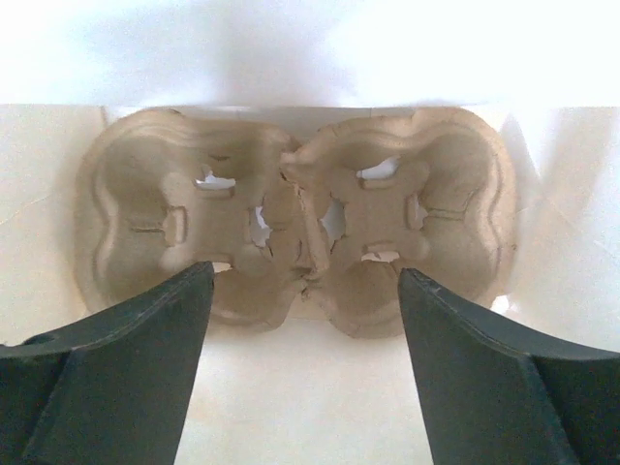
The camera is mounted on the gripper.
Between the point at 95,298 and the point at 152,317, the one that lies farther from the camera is the point at 95,298.
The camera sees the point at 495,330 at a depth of 8 cm.
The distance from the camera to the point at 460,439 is 9 cm.
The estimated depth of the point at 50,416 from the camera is 6 cm.
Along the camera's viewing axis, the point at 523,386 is 6 cm out.
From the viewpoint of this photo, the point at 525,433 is 7 cm away.
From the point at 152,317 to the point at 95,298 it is 9 cm.
